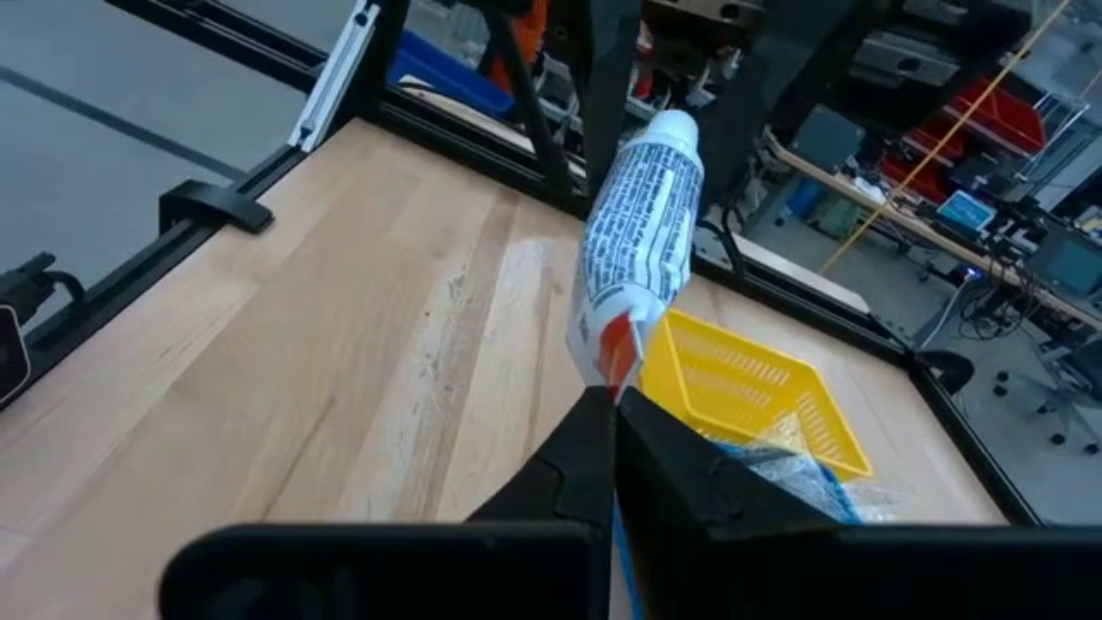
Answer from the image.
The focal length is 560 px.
(1) For my lab report, what is the width of the white toothpaste tube at (x=637, y=243)? Measure in centimetres.
Solution: 2.3 cm.
(2) Depth of the white toothpaste tube at (x=637, y=243) from the viewer?
A) 6.5 cm B) 3.7 cm C) 11.5 cm
Solution: C)
